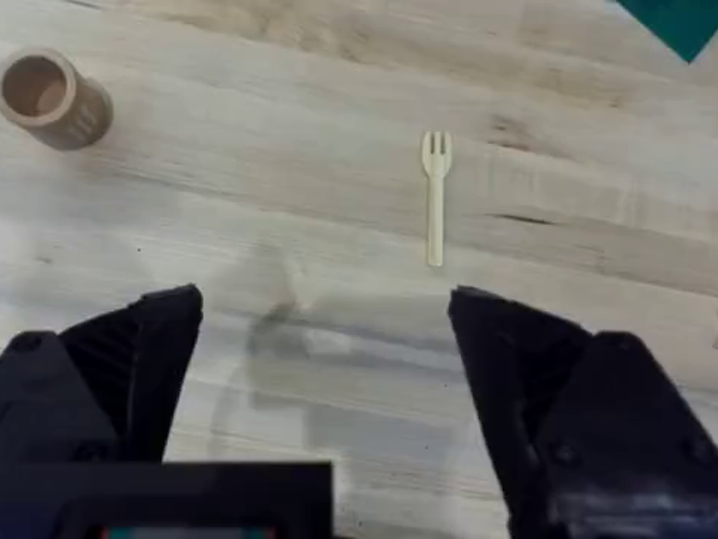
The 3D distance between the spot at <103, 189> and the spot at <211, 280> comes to 112 mm.
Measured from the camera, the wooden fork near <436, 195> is 454 mm away.
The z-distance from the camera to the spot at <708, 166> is 492 mm.
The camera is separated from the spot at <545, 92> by 476 mm.
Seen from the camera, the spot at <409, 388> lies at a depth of 444 mm.
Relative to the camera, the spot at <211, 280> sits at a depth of 428 mm.
